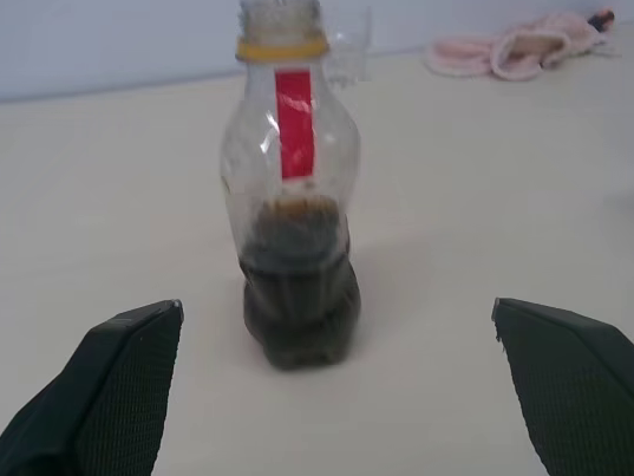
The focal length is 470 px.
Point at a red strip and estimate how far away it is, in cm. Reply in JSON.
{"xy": [292, 84], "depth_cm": 17.7}
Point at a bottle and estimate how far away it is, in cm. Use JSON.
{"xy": [289, 167], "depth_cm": 19.1}
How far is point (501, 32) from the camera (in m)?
0.653
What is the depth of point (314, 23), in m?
0.174
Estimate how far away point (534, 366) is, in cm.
8.7
